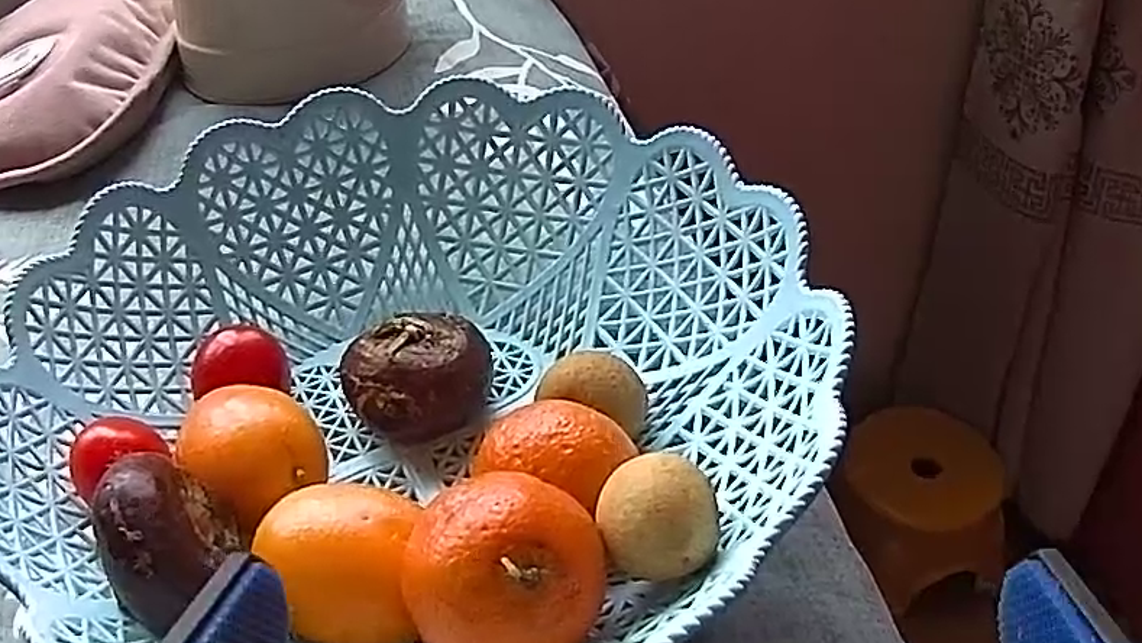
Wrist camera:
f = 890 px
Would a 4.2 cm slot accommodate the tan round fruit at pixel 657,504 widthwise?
Yes.
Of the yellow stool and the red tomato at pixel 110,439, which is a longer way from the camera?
yellow stool
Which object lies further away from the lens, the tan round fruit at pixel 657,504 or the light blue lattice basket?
light blue lattice basket
